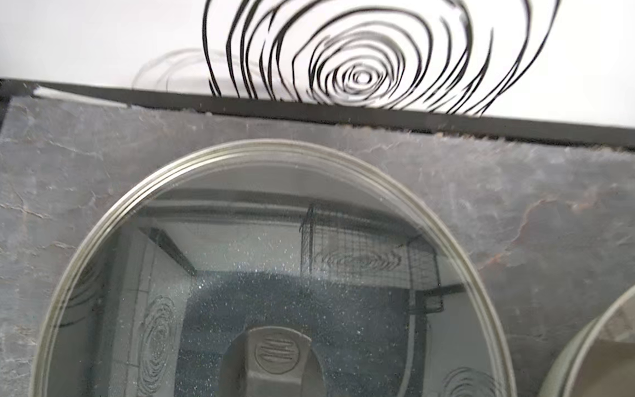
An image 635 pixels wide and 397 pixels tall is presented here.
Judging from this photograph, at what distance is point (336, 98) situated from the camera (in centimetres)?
43.6

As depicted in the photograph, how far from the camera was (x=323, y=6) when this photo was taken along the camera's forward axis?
0.334 metres

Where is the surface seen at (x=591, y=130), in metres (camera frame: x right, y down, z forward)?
(0.290, -0.070, 0.477)

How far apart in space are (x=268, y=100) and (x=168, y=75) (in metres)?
0.115

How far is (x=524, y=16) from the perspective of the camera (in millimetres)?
355

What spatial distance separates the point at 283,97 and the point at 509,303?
0.293m

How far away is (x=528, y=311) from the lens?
38.0 centimetres

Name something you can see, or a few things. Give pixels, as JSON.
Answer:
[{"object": "dark lid", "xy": [116, 301]}, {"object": "handle", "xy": [275, 370]}]

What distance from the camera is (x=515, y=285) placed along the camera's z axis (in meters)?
0.386

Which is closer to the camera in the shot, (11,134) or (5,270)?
(5,270)

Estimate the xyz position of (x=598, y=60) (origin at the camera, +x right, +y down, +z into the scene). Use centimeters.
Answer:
(24.9, -11.8, 40.2)

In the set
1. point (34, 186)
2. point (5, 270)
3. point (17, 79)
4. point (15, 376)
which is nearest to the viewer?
point (15, 376)

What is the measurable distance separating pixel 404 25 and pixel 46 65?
38.2 centimetres

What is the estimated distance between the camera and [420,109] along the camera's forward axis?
0.457 metres

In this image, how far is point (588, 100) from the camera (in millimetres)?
451

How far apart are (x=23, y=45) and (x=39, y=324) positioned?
0.275m

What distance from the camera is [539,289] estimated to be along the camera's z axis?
0.389 meters

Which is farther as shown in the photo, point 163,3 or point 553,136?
point 553,136
